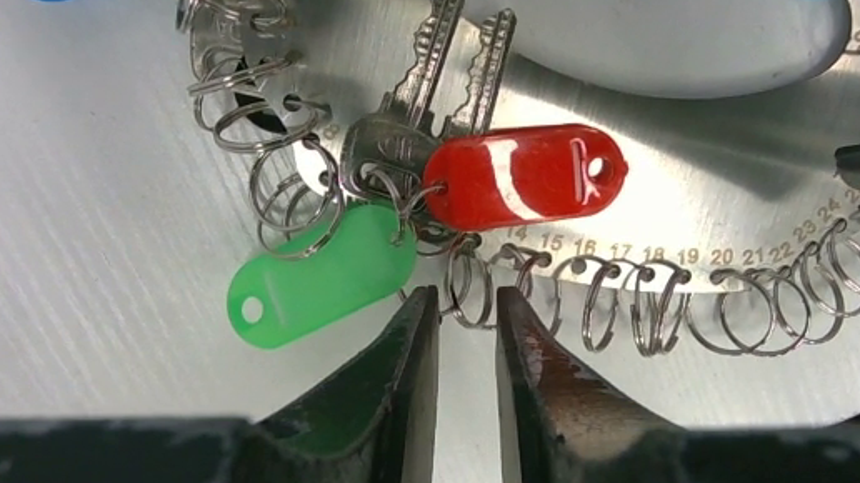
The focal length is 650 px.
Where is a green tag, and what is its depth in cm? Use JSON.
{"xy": [282, 300], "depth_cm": 15.2}
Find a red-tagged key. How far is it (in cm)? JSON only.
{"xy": [534, 175], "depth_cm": 15.3}
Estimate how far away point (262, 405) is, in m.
0.172
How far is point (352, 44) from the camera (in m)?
0.153
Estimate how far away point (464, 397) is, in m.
0.177
